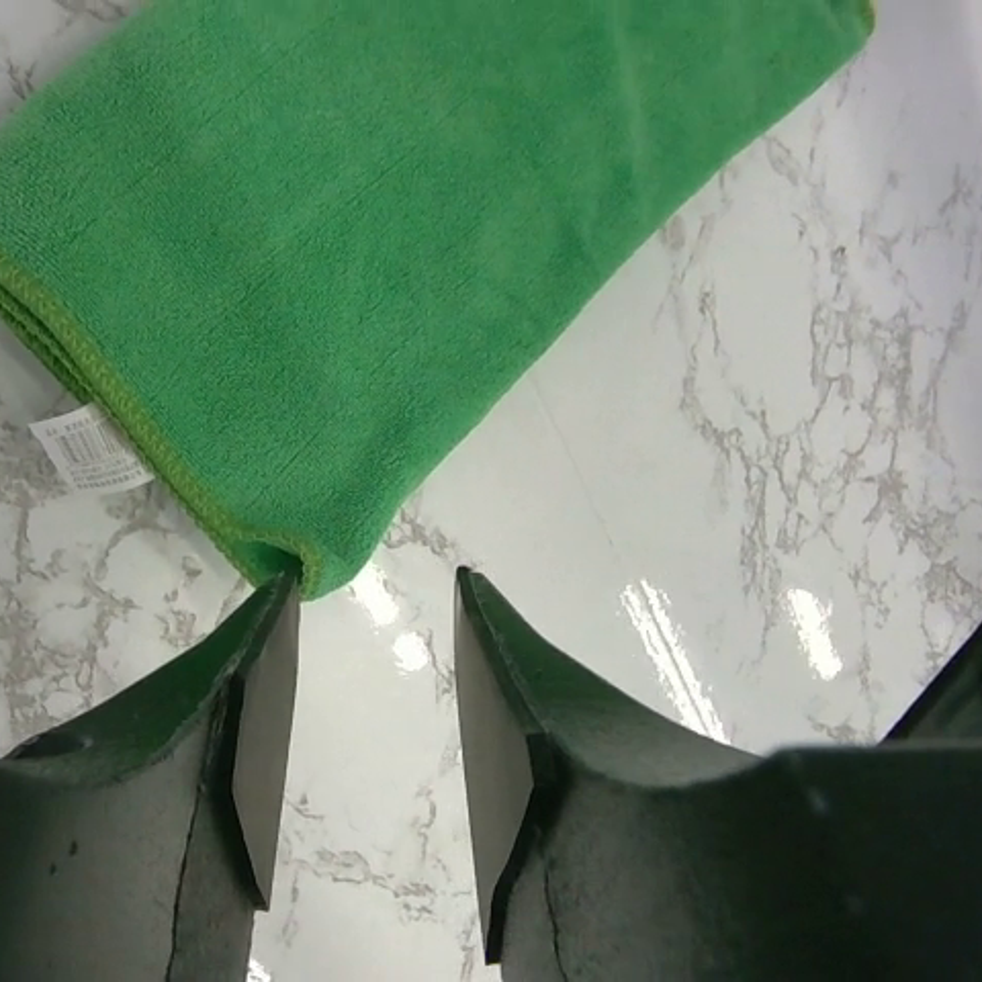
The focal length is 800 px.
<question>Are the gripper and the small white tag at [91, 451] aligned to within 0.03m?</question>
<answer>no</answer>
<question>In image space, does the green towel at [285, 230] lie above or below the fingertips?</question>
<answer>above</answer>
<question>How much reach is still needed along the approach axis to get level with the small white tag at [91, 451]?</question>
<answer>0.053m</answer>
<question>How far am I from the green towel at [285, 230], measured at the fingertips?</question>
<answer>0.110m</answer>
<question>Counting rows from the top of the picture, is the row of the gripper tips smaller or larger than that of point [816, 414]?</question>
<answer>larger</answer>
